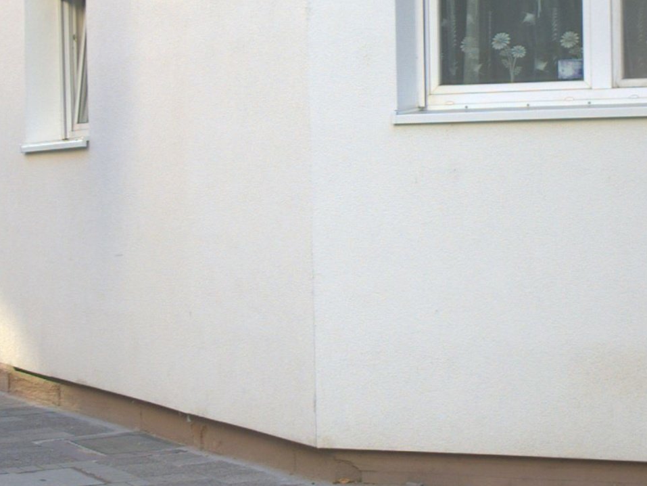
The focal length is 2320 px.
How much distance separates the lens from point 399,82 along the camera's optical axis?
10.9 m

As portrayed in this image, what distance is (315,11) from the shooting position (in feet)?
36.5

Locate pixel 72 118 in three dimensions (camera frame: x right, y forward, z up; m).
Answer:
(-1.76, 16.13, 0.86)

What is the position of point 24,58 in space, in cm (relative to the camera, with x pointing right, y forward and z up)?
(-216, 1665, 132)

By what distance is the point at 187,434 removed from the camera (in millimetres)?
13552

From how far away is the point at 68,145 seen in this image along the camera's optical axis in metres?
16.1

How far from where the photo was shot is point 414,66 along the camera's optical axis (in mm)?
10896

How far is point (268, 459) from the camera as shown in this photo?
12.3m

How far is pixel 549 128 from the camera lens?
10.6m

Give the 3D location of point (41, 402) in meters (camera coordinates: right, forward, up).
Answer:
(-2.03, 16.64, -1.14)

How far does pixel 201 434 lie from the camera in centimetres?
1326

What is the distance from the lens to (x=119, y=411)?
48.8 feet
